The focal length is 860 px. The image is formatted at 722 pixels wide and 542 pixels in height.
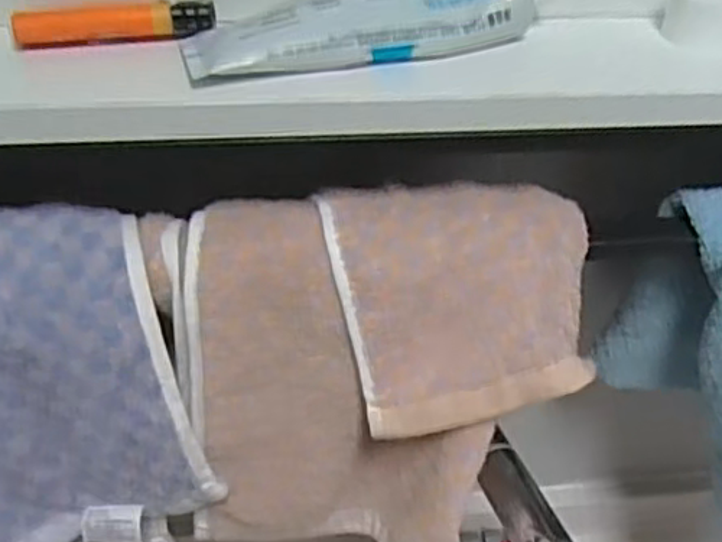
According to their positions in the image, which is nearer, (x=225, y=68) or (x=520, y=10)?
(x=225, y=68)

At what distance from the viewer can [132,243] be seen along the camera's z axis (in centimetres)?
35.4

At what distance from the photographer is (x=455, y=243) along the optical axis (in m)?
0.352

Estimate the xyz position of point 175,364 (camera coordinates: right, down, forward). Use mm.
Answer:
(-78, 40, 367)

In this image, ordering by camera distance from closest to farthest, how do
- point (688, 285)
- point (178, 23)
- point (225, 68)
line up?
point (225, 68), point (178, 23), point (688, 285)

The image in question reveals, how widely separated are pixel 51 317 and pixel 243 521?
0.135 meters

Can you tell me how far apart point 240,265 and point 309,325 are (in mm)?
39

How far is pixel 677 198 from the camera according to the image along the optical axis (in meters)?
0.391

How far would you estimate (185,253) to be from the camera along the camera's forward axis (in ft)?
1.166

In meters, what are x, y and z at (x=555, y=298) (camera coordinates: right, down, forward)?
(0.080, 0.011, 0.351)

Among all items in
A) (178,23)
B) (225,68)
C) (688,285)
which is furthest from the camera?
(688,285)

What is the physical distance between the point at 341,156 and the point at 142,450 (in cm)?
18.5

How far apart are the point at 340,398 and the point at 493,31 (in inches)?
6.74

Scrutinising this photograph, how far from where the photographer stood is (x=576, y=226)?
36.9 cm

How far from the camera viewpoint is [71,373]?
354 millimetres

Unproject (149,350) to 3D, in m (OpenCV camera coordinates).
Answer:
(-0.086, 0.032, 0.353)

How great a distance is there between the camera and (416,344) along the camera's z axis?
14.06 inches

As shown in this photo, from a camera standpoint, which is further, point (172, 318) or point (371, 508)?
point (371, 508)

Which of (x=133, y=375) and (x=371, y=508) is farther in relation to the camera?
(x=371, y=508)

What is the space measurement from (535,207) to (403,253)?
6.1 centimetres

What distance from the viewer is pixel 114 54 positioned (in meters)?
0.357

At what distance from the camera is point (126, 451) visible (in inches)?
14.55
